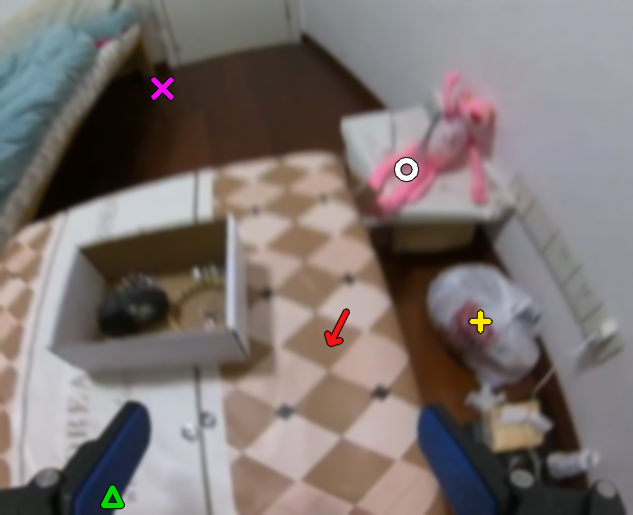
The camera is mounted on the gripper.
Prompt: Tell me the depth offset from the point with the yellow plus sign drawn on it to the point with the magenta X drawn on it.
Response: About 120.1cm.

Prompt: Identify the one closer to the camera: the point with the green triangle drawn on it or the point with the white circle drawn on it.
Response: The point with the green triangle drawn on it is closer.

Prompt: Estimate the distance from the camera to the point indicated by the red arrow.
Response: Its depth is about 30.5cm.

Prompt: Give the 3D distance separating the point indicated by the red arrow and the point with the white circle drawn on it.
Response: It's about 66.2cm.

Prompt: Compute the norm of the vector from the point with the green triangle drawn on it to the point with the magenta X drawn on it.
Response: ~225.6cm

